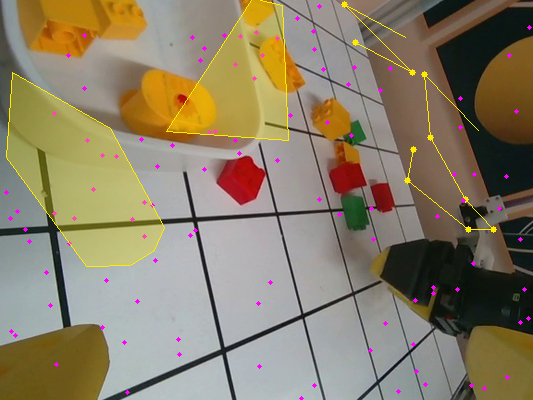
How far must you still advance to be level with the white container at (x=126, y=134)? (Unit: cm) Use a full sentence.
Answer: The forward distance from the fingertips along the tool axis to the white container at (x=126, y=134) is 11.2 cm.
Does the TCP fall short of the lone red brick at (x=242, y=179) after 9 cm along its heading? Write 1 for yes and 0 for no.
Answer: 1
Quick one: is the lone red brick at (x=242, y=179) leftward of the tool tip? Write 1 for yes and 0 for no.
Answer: 1
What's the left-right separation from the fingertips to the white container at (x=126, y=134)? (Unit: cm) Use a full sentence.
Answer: For the fingers to line up with the white container at (x=126, y=134), the hand should shift 8.0 cm left.
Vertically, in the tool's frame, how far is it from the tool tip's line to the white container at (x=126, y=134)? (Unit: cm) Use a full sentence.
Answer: The TCP, moving up or down in the tool frame to center on the white container at (x=126, y=134), needs to go 2.5 cm up.
